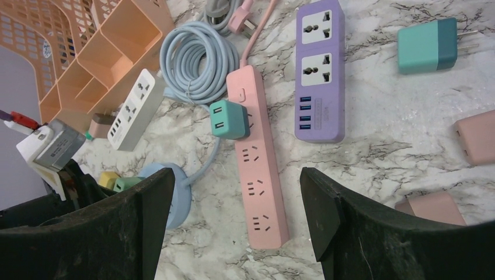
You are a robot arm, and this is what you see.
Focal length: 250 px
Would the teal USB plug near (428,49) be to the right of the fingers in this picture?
yes
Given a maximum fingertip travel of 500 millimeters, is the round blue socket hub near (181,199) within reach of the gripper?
yes
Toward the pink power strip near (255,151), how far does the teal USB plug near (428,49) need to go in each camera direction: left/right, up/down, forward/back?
156 millimeters left, 96 millimeters down, 84 millimeters forward
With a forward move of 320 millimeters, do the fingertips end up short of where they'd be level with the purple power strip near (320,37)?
no
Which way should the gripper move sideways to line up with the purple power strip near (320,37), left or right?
right
